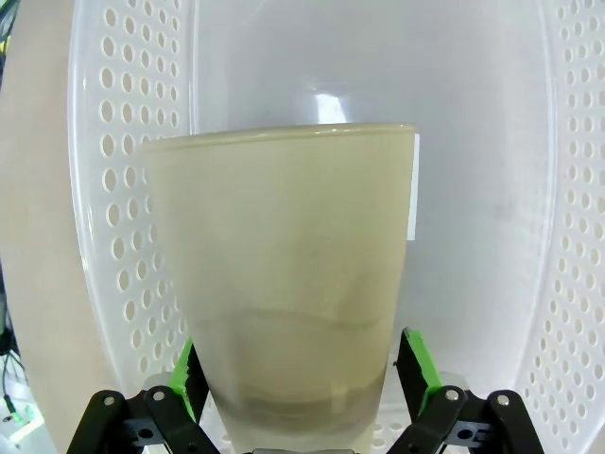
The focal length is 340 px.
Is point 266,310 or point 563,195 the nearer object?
point 266,310

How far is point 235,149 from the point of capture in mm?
63

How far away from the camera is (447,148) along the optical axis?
15.9 centimetres

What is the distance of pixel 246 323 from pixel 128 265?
0.058m

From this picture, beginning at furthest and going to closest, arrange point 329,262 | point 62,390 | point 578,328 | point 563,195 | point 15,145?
point 62,390
point 15,145
point 563,195
point 578,328
point 329,262

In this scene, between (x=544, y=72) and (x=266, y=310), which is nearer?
(x=266, y=310)

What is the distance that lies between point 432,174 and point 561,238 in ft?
0.272

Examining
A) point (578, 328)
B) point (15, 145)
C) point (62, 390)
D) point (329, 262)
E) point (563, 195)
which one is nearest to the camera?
point (329, 262)

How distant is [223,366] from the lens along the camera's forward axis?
0.092 metres

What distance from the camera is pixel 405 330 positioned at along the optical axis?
131 millimetres

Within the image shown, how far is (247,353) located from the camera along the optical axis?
0.280ft

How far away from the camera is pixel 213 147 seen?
6.3cm

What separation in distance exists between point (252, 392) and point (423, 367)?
0.056 metres

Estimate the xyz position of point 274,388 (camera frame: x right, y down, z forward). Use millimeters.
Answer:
(-8, 41, 91)

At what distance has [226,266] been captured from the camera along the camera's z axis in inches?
2.93

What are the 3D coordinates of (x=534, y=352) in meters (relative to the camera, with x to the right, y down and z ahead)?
(0.138, 0.067, 0.167)

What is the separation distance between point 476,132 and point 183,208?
151 millimetres

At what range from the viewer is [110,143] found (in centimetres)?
9.9

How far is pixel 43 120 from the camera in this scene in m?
0.175

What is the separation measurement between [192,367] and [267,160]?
0.079 meters

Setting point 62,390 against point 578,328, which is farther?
point 62,390

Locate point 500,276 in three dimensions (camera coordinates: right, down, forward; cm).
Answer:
(10.7, 1.9, 16.6)

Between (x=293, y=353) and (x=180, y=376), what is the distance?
0.043 meters
